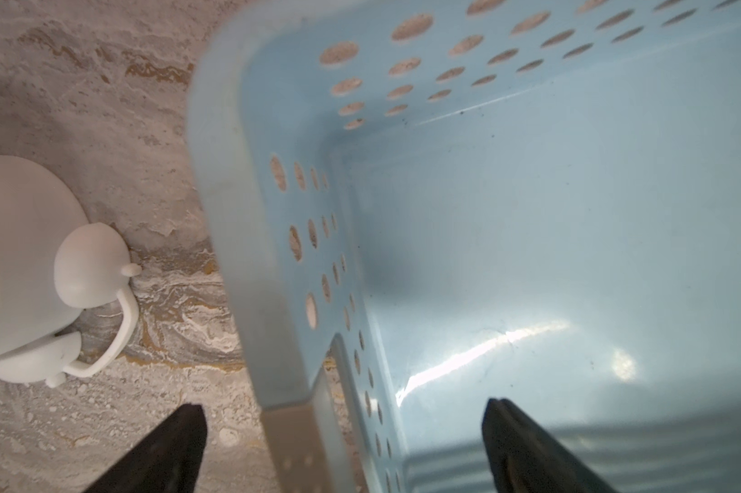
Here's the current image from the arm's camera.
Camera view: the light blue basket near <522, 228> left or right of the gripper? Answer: right
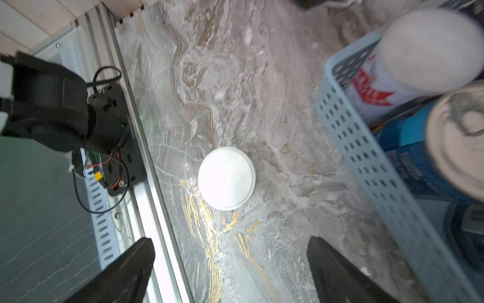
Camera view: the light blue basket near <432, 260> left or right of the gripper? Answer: right
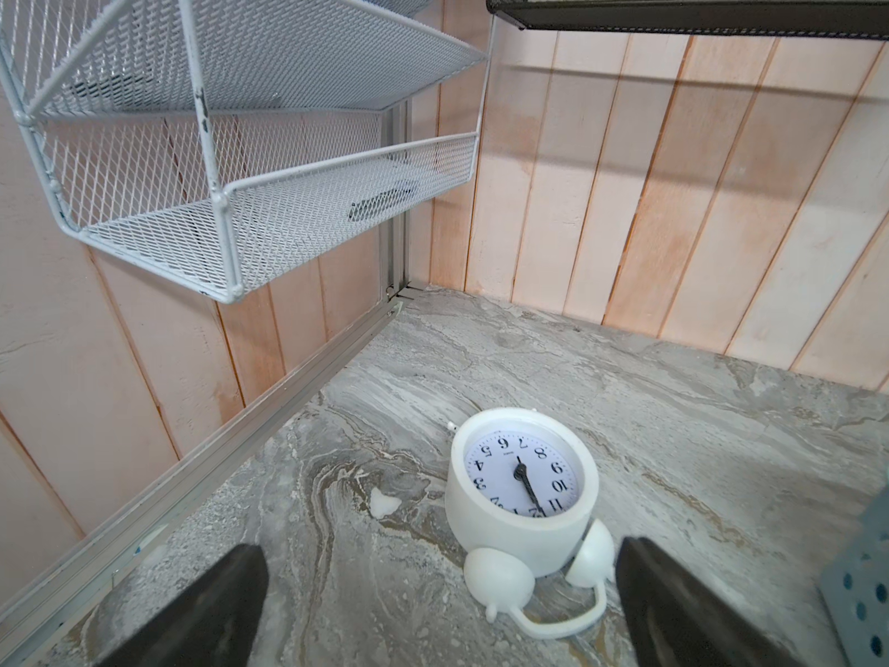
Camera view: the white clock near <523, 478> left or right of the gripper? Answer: right
